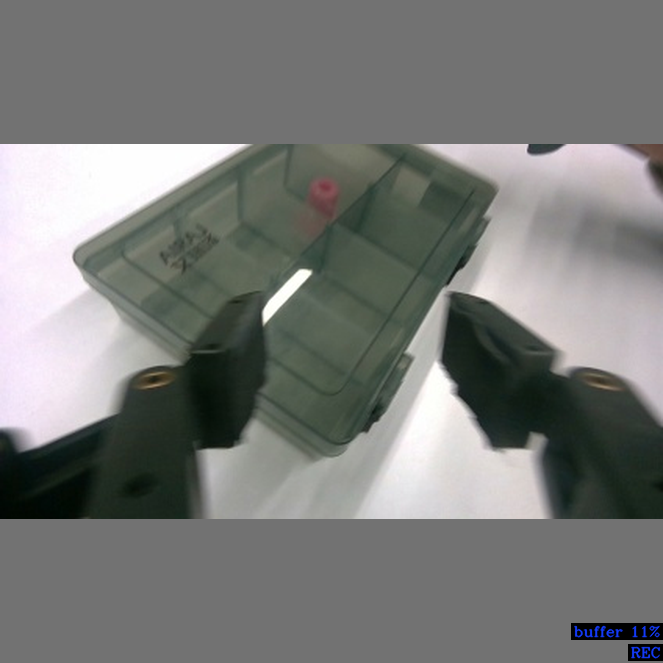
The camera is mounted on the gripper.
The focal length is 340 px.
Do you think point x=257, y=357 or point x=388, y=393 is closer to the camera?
point x=257, y=357
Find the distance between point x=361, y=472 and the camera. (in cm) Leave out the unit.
16
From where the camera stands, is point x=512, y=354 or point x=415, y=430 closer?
point x=512, y=354
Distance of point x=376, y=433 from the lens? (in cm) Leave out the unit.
17
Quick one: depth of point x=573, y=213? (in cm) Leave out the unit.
32
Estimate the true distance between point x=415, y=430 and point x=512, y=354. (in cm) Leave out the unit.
11
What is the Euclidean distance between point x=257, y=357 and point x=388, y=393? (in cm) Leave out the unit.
7
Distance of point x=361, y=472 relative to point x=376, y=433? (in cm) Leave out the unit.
2
